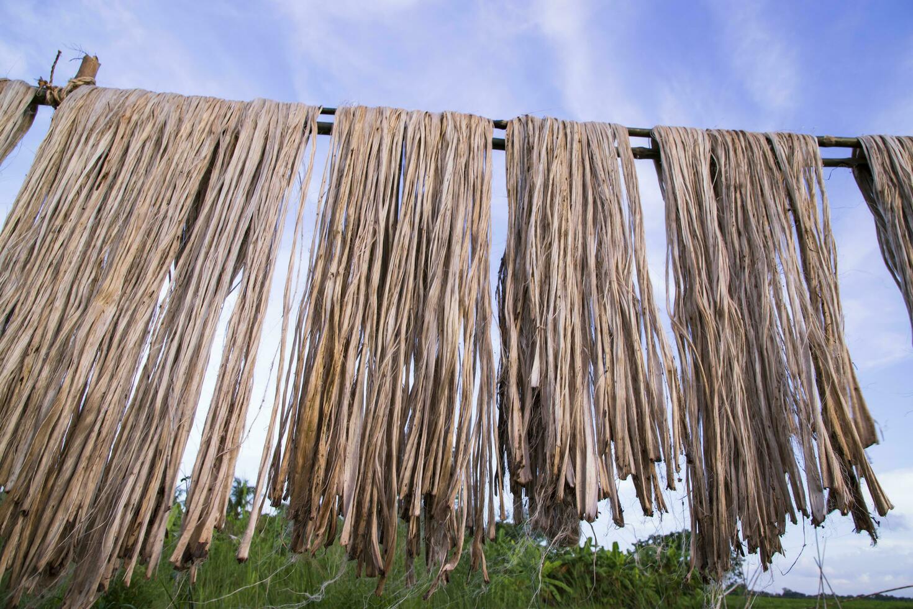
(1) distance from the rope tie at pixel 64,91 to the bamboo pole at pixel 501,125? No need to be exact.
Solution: 134 cm
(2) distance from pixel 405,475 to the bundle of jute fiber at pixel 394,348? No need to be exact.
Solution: 33 cm
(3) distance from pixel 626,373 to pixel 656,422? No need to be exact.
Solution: 15 cm
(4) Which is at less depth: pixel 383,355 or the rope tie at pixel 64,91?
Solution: pixel 383,355
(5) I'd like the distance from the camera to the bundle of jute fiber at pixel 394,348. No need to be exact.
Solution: 212 cm
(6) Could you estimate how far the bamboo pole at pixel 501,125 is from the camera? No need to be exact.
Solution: 251 cm
